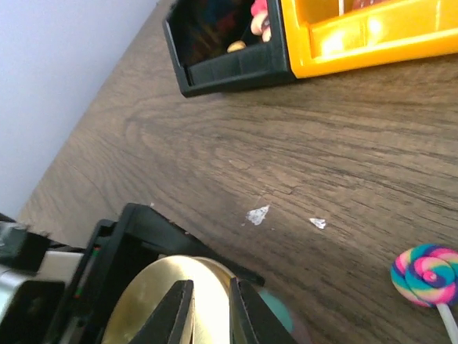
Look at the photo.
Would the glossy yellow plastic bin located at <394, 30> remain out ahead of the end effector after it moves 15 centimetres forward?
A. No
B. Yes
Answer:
A.
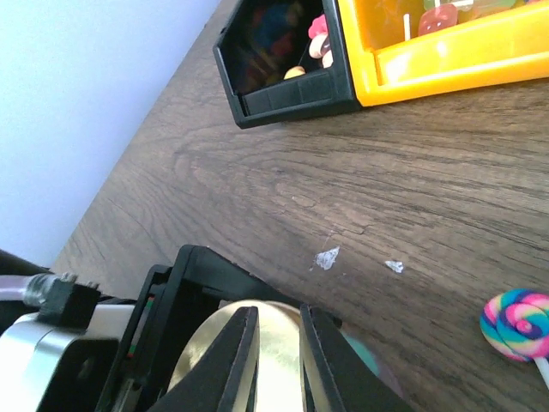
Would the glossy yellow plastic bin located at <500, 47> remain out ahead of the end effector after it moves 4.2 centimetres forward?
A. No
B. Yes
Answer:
B.
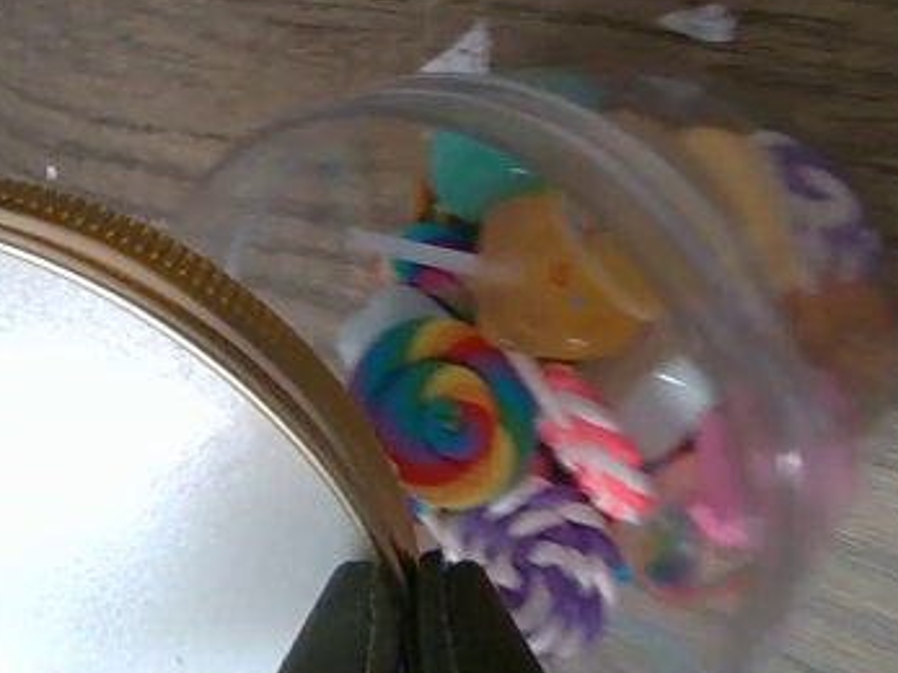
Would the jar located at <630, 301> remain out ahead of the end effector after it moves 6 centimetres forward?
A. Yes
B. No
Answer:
B.
